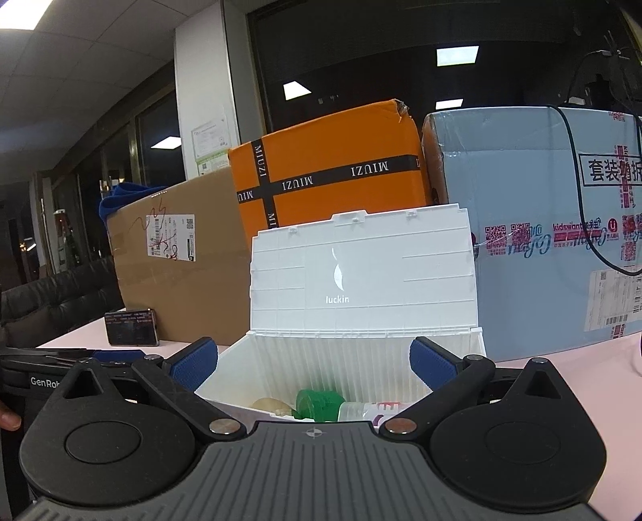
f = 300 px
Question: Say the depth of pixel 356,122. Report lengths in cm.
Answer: Around 25.1 cm.

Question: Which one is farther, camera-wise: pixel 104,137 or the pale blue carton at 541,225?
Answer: Pixel 104,137.

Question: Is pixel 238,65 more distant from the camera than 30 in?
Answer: Yes.

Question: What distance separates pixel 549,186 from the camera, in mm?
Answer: Around 228 mm.

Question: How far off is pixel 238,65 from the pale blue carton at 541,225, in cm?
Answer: Around 213.2 cm.

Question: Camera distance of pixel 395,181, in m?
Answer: Around 0.254 m.

